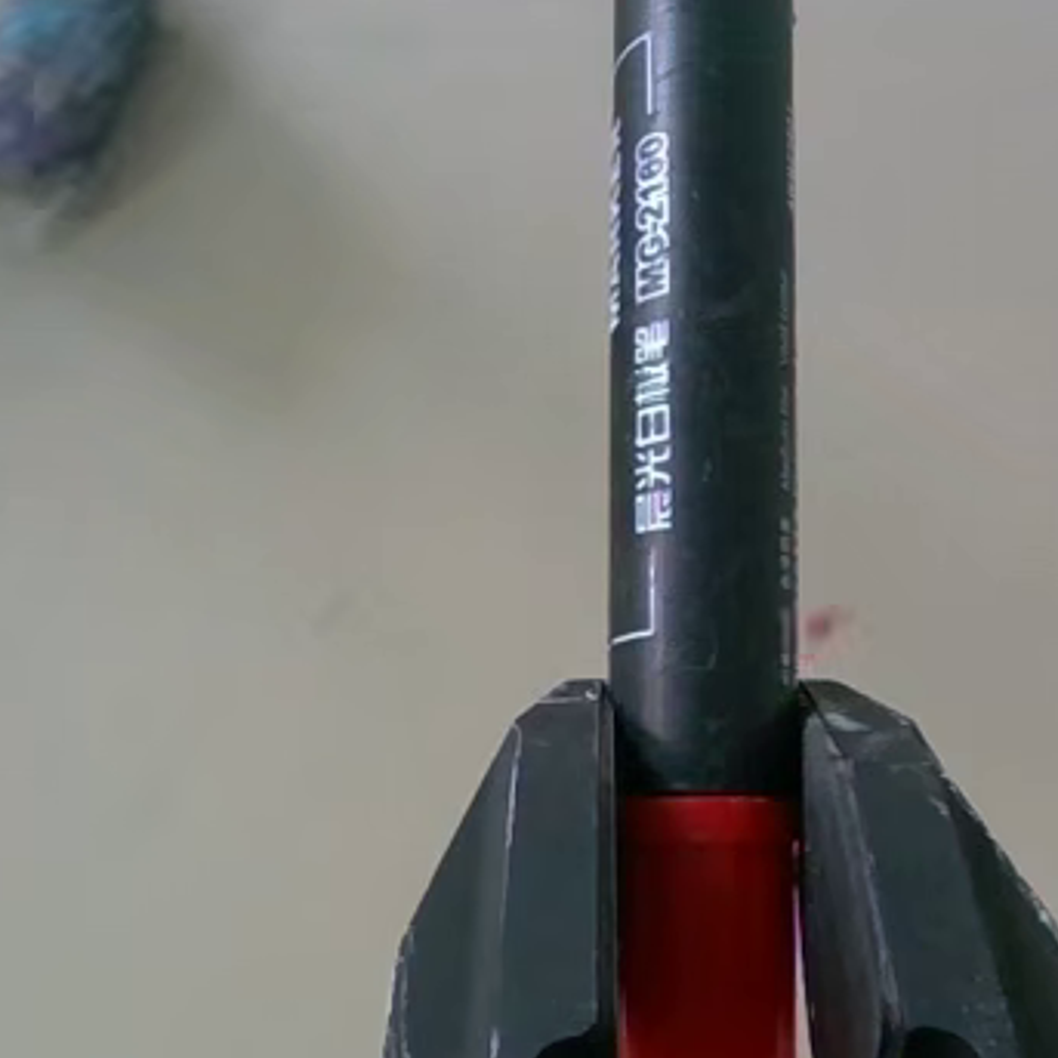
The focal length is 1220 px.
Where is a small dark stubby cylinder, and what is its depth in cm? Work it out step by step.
Pixel: (704, 353)
Edges: (612, 354), (794, 354)
Size in the image = 794 - 612 = 182 px
Actual size ~ 1.7 cm
Distance from the camera = focal length * actual size / size in the image = 1220 * 1.7 / 182 = 11.4 cm
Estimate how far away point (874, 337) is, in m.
0.197
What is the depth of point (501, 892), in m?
0.087
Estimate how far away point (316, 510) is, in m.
0.180
